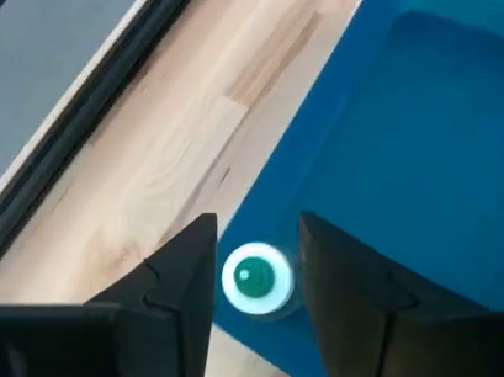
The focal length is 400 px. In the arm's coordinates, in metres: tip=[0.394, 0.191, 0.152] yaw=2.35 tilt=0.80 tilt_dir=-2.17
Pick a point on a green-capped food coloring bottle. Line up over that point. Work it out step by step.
Green-capped food coloring bottle: at (256, 279)
Spot straight below the gripper: (275, 263)
Offset right in the picture ≈ -0.008 m
Offset up in the picture ≈ -0.005 m
Picture right, in the arm's axes = (cos(yaw), sin(yaw)) = (cos(2.35), sin(2.35)) = (-0.703, 0.711)
Picture up, in the arm's axes = (-sin(yaw), cos(yaw)) = (-0.711, -0.703)
Move = offset right * picture right + offset up * picture up = -0.008 * (-0.703, 0.711) + (-0.005) * (-0.711, -0.703) = (0.009, -0.002) m
Goal = tip + move = (0.394, 0.191) + (0.009, -0.002) = (0.403, 0.189) m
Distance to move = sqrt(0.009^2 + (-0.002)^2) = 0.009 m
Lined up to begin with (within 0.02 m)? 0.009 < 0.02, so yes
